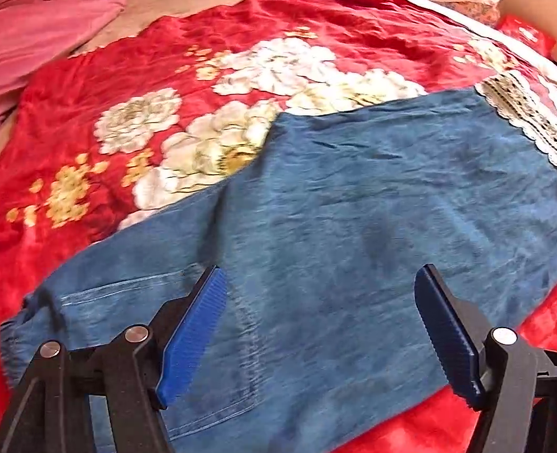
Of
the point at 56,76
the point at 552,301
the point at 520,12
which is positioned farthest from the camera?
the point at 520,12

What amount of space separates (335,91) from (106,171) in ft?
0.851

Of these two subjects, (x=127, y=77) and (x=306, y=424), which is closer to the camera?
(x=306, y=424)

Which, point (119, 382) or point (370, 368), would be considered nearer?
point (119, 382)

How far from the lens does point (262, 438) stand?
151mm

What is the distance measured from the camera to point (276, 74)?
0.353 metres

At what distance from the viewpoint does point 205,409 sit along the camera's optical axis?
0.506ft

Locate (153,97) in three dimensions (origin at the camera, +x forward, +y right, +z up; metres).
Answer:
(0.350, -0.156, 0.151)

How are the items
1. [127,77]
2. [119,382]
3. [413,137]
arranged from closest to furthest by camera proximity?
[119,382] < [413,137] < [127,77]

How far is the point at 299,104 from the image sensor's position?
0.316 m

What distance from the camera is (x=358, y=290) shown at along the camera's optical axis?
19.2cm

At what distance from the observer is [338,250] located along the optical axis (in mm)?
206

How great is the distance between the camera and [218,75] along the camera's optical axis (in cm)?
36.3

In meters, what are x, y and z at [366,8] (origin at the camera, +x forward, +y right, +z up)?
(0.511, 0.163, 0.426)

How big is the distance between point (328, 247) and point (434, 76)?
0.904ft

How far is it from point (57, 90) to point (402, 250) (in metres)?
0.622

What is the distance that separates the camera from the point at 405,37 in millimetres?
390

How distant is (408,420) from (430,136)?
0.225 meters

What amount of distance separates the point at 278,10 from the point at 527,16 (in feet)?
5.030

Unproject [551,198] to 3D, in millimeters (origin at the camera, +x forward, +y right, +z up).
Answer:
(201, 230, 17)

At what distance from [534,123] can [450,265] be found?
195 mm

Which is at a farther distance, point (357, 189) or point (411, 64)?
point (411, 64)

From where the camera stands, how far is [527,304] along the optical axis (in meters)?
0.168
